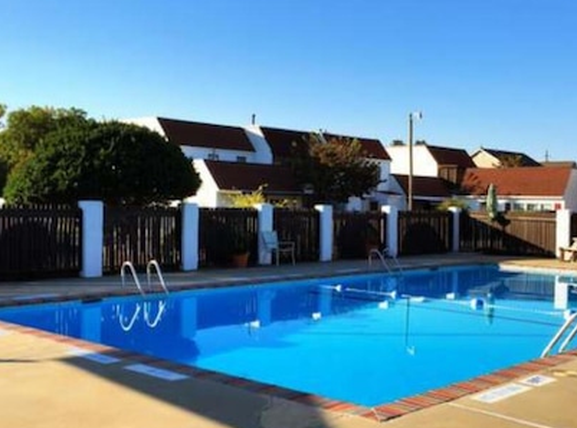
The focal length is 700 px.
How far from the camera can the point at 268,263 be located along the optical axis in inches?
747

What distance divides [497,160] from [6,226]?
58.4 metres

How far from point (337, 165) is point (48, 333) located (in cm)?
3283

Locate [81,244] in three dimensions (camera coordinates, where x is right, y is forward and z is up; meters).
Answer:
(-4.47, 15.30, -0.67)

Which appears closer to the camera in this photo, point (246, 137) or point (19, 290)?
point (19, 290)

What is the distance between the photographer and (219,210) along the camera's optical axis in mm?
18088

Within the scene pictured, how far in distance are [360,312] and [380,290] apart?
293 cm

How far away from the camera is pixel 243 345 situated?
32.2 feet

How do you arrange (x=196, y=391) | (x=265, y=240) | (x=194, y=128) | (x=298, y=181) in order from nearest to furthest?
(x=196, y=391)
(x=265, y=240)
(x=298, y=181)
(x=194, y=128)

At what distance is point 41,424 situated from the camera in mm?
4793

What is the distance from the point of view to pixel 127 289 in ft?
43.8

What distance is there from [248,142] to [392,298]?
38513 millimetres

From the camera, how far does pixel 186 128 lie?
48.3 meters

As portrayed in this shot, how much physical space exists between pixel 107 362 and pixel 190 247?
10.5 m

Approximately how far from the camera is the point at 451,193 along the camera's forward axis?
51.2 metres

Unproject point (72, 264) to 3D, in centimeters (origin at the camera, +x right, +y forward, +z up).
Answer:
(-465, 1529, -110)

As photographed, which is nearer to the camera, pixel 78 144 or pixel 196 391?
pixel 196 391

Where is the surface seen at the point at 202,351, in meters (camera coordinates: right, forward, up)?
(-1.14, 9.35, -1.82)

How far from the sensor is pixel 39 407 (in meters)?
5.21

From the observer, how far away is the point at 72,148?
903 inches

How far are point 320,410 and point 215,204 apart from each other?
33471 millimetres

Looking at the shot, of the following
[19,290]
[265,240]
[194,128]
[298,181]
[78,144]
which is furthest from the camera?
[194,128]

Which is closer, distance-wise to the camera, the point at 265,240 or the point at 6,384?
the point at 6,384
